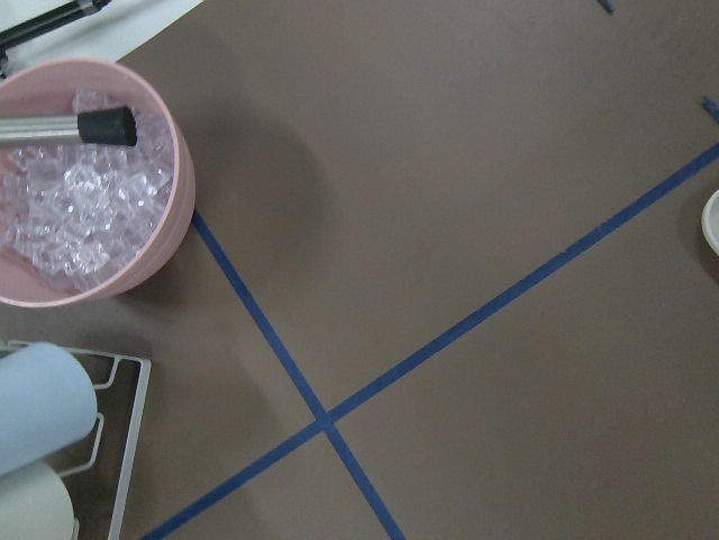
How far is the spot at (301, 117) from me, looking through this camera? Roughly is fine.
I'd say 47cm.
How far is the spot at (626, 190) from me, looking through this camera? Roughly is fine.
I'd say 42cm.
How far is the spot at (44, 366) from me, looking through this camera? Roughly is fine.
I'd say 34cm.
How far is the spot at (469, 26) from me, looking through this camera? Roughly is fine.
I'd say 46cm.
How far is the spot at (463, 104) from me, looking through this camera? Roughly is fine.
I'd say 45cm.
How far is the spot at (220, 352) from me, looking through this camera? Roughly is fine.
I'd say 44cm.
